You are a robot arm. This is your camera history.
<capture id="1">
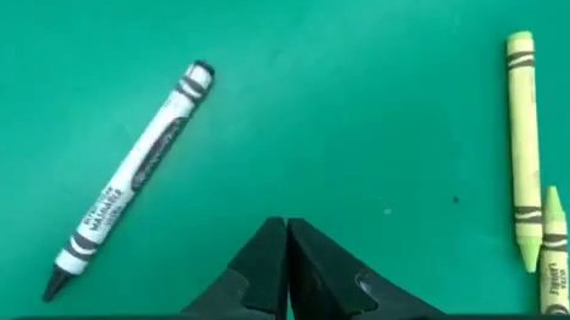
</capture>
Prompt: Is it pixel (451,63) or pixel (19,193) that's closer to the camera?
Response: pixel (19,193)

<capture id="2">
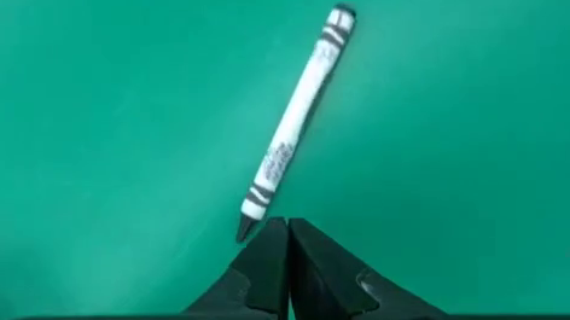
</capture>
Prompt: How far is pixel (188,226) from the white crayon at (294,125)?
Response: 5.7 cm

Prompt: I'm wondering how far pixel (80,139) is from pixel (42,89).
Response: 2.8 cm

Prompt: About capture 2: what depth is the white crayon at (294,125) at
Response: 14.5 cm

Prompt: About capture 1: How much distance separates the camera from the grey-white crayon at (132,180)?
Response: 12.5 cm

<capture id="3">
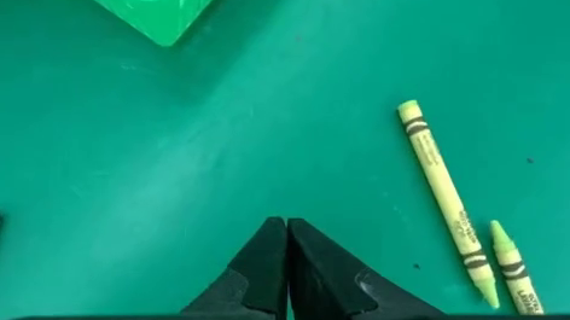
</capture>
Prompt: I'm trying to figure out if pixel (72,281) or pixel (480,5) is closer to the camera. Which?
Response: pixel (72,281)

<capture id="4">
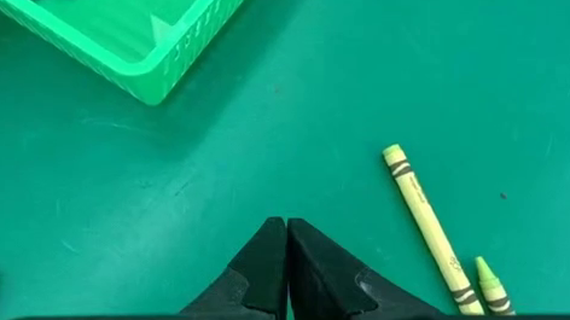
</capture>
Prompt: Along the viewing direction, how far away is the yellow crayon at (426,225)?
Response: 18.6 cm

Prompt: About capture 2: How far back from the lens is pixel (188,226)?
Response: 15.2 cm

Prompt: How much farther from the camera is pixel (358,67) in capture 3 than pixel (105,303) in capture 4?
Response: 4.0 cm

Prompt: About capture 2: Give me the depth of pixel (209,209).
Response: 15.1 cm

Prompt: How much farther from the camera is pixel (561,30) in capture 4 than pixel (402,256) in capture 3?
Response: 7.2 cm

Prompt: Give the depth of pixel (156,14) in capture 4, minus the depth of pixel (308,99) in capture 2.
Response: 4.7 cm

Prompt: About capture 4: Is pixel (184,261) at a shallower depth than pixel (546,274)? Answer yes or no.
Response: yes

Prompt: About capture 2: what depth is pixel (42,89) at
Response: 15.8 cm

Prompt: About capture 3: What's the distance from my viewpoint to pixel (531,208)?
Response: 19.3 cm

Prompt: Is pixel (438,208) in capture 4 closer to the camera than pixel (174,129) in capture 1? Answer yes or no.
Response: no

